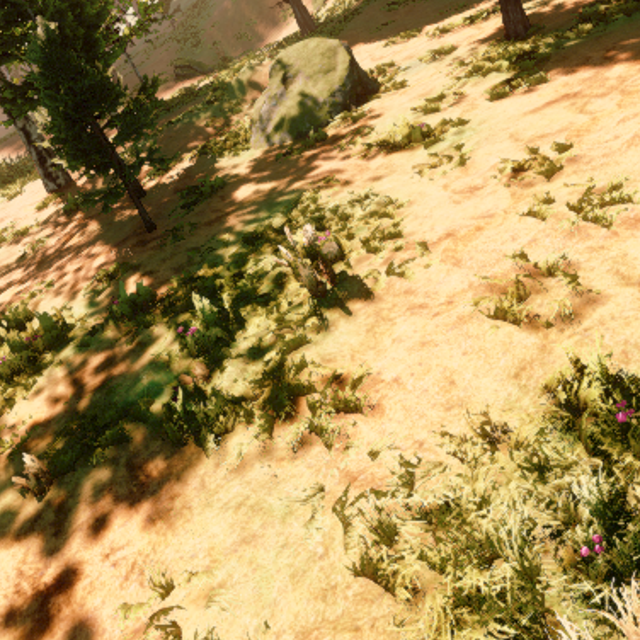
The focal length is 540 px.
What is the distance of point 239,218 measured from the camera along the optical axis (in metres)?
7.93

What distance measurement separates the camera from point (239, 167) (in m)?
10.2

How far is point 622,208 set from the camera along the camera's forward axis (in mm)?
4662

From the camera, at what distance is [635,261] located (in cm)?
416

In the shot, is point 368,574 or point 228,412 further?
point 228,412

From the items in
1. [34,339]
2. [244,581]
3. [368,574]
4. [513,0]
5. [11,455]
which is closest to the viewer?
[368,574]

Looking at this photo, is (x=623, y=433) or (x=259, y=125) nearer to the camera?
(x=623, y=433)

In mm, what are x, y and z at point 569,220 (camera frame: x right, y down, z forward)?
(2035, -866, 4759)

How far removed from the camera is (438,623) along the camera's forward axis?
111 inches

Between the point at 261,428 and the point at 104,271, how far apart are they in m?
5.31

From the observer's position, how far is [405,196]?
20.9ft

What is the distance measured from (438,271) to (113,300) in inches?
179

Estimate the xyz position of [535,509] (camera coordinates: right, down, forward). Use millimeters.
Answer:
(1031, 899, 3026)

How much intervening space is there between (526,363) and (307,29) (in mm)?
19932

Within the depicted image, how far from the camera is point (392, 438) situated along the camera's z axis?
148 inches

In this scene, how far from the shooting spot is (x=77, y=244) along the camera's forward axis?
1065 cm

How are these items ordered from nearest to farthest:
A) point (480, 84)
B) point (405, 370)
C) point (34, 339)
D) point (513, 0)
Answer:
point (405, 370) < point (34, 339) < point (480, 84) < point (513, 0)

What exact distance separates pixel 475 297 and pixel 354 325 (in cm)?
100

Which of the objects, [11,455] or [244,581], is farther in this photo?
[11,455]

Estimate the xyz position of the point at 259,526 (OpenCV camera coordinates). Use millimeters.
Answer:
(-405, 1258, 3607)

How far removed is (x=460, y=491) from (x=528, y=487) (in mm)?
341

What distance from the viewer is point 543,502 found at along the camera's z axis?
9.99 ft

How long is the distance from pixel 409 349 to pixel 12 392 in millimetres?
4741
